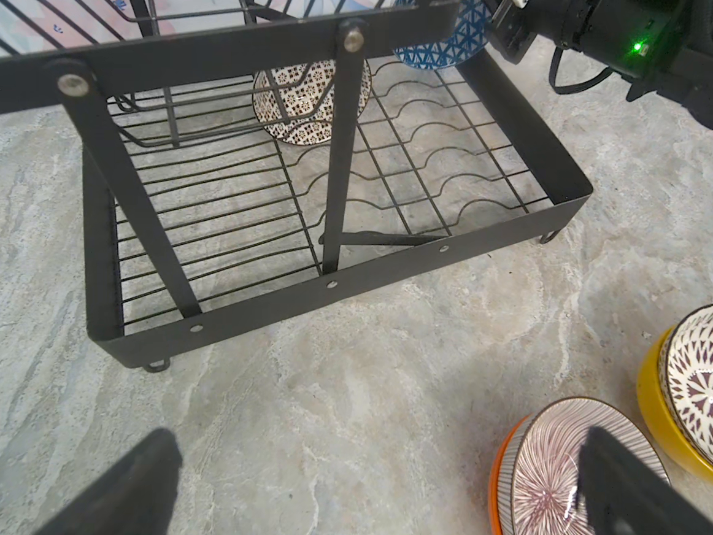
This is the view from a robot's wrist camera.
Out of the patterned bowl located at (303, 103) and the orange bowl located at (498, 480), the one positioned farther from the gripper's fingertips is the patterned bowl.
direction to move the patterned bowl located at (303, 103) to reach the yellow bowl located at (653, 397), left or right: right
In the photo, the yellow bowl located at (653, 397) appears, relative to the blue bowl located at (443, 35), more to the right.
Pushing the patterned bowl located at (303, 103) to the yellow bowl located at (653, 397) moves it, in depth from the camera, closer
